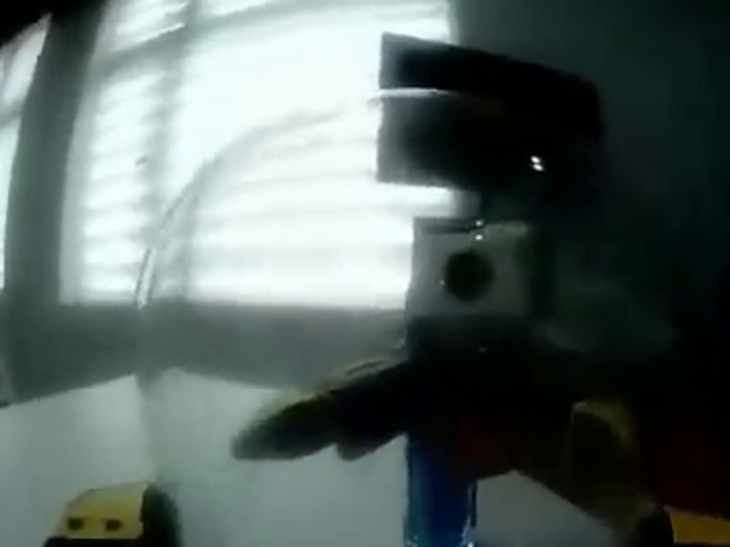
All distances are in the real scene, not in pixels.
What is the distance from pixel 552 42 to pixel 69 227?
6.879 ft

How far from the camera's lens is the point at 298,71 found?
4.834 ft

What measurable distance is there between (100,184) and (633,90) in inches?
82.12

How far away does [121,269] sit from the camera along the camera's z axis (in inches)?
63.33

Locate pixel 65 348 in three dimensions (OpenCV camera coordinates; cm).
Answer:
(-138.4, 30.6, 165.5)

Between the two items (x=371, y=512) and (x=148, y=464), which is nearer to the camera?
(x=371, y=512)

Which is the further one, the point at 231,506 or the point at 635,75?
the point at 635,75

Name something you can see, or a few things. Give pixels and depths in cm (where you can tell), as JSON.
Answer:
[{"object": "dark monitor", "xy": [487, 115]}, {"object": "blue Mizone bottle", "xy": [439, 510], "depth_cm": 32.6}, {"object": "clear glass cover", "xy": [258, 281]}]

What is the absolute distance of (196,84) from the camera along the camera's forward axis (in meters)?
1.590

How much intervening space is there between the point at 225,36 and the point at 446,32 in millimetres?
898

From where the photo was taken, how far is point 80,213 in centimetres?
169.4

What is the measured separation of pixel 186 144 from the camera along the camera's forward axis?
157.4 centimetres

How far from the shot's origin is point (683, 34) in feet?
3.473

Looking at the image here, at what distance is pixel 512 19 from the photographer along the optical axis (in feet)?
4.146

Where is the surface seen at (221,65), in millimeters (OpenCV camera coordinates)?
(-591, -835, 1567)

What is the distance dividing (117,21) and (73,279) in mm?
1341

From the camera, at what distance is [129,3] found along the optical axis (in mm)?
1769
